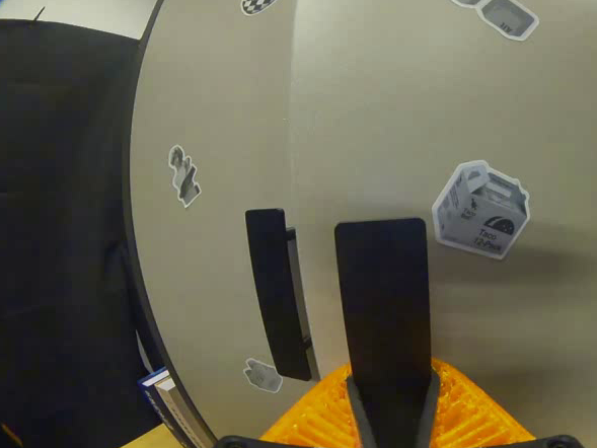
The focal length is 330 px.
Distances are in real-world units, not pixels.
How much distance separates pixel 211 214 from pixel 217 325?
0.12 m

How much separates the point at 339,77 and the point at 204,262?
21.1cm

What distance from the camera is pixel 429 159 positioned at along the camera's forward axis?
161mm

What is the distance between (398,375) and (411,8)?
23.5 cm

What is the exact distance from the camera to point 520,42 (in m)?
0.12

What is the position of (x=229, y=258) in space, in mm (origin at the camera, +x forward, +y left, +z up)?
(273, 60, -33)

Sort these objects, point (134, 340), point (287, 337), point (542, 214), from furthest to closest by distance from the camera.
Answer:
1. point (134, 340)
2. point (287, 337)
3. point (542, 214)

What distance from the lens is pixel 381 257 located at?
0.468 ft

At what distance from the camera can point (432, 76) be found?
15.1 centimetres

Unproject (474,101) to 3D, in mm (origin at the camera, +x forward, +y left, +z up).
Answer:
(144, -90, 76)

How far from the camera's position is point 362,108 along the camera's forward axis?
0.570 ft

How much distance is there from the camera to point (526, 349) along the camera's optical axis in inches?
6.02

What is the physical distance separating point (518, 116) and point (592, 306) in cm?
13.9

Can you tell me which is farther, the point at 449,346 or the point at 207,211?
the point at 207,211

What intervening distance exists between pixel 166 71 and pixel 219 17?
0.08 meters

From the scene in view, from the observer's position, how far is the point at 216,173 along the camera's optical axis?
266 mm

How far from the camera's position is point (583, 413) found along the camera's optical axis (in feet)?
0.44

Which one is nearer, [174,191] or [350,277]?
[350,277]

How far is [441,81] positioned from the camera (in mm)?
150

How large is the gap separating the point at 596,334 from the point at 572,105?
16.5cm

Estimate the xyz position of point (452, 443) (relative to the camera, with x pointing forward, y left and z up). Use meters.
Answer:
(0.078, -0.044, -0.086)

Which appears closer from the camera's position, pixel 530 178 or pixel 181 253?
pixel 530 178

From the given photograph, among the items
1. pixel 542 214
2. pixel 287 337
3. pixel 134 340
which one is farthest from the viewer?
pixel 134 340
